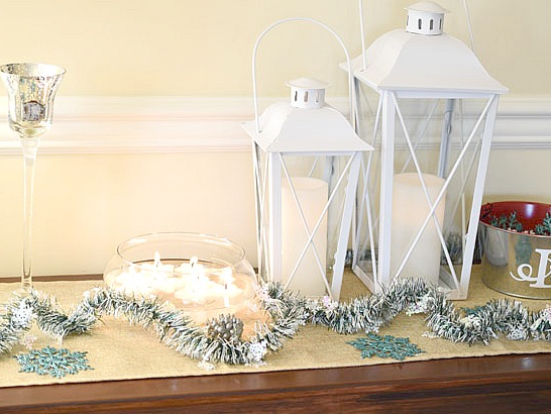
Measured from the camera, the galvanized metal bucket at pixel (x=532, y=250) is 2.03m away.
Measured from the camera, point (x=259, y=307) is 1.93m away.
Measured from the camera, the glittered snowflake at pixel (x=52, y=361) is 1.78m away.
Measured from the camera, the large white lantern at pixel (x=304, y=184) is 2.00m away.
Measured from the camera, the white candle inside lantern at pixel (x=300, y=237) is 1.98m away.
Measured from the camera, the mercury glass candlestick holder at pixel (x=29, y=127) is 1.90m away.
The estimated depth of the glass bowl at pixel (x=185, y=273) from the camera is 1.97m.
